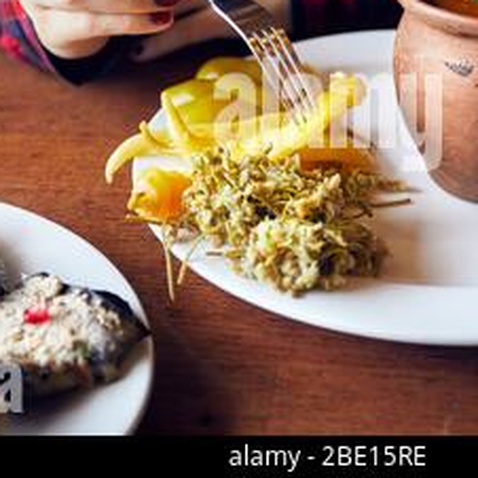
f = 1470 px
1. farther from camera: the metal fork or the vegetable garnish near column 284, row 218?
The metal fork
